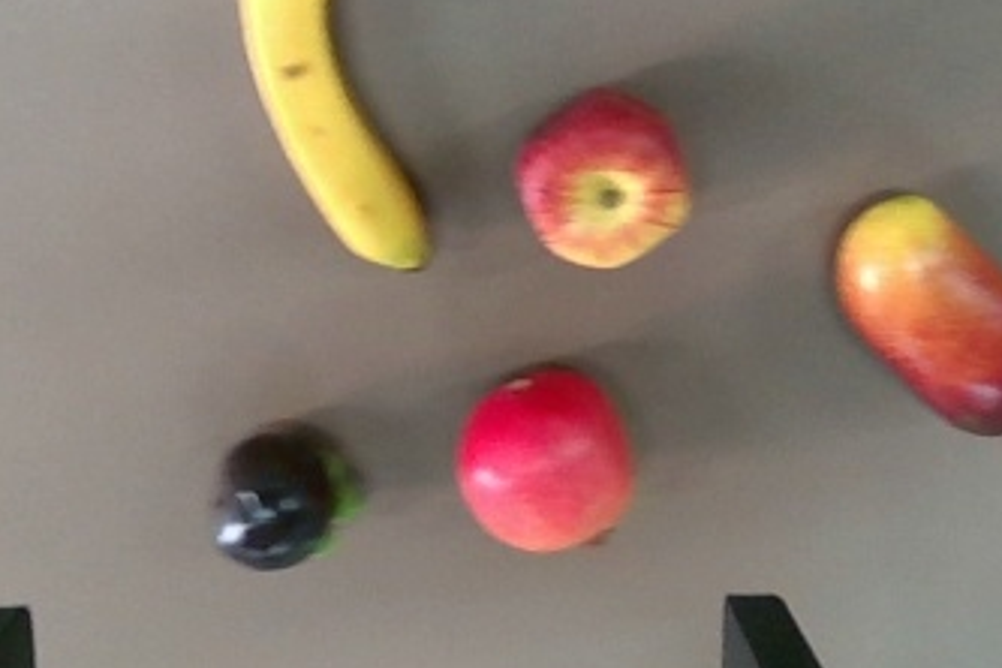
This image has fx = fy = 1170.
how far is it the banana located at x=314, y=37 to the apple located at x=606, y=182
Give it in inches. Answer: 5.1
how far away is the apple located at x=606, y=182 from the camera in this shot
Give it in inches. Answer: 17.9
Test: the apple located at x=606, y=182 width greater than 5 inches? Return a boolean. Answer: false
